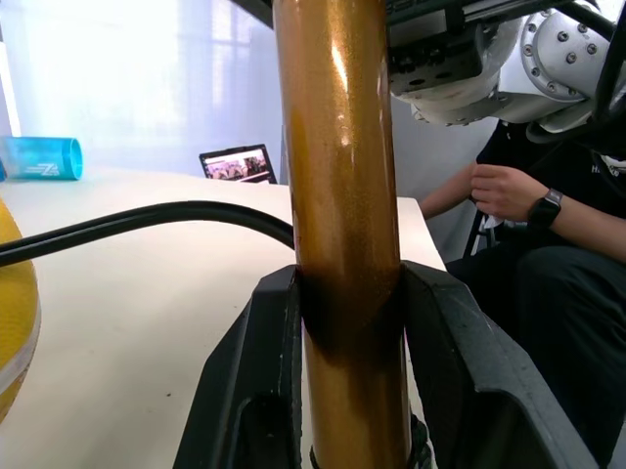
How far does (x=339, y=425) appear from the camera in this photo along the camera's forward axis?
9.3 centimetres

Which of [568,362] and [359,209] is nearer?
[359,209]

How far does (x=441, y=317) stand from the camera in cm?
6.8

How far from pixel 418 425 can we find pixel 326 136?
8.3cm

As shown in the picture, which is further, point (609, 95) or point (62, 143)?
point (62, 143)

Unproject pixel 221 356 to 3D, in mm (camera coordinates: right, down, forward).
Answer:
(-16, 21, 68)

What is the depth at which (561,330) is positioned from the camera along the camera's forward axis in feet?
1.835

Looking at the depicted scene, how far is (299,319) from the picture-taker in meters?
0.084

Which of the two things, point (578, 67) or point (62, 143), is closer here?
point (578, 67)

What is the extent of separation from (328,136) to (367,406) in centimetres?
6.3

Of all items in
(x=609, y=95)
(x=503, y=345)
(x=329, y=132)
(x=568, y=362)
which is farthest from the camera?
(x=568, y=362)

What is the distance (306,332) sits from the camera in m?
0.095

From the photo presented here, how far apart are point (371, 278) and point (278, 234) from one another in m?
0.056

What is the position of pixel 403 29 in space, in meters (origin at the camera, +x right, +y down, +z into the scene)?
(0.029, -0.066, 0.122)

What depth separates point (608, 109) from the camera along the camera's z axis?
0.179 metres

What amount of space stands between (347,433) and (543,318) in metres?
0.608

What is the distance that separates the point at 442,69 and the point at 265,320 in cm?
11.3

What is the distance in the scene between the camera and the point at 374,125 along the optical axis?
0.085m

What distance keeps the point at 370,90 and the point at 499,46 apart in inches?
3.72

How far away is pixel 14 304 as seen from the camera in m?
0.128

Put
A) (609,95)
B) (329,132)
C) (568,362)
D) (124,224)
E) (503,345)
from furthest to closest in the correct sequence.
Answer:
1. (568,362)
2. (609,95)
3. (124,224)
4. (329,132)
5. (503,345)

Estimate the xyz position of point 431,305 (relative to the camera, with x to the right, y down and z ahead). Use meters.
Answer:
(0.022, 0.013, 0.072)

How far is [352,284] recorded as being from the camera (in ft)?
0.281
